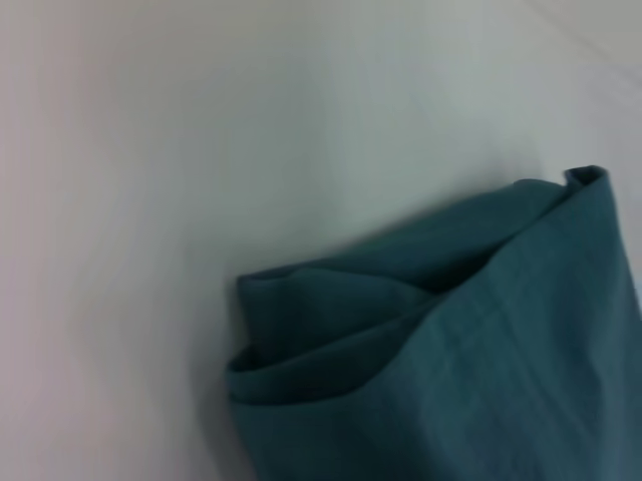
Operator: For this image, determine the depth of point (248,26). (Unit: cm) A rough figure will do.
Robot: 24
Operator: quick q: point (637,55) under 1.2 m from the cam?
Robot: yes
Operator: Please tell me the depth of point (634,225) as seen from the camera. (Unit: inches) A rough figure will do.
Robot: 20
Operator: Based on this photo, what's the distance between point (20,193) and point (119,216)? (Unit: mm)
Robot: 29
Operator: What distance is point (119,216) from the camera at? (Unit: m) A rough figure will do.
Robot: 0.19
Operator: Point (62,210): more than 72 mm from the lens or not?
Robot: yes
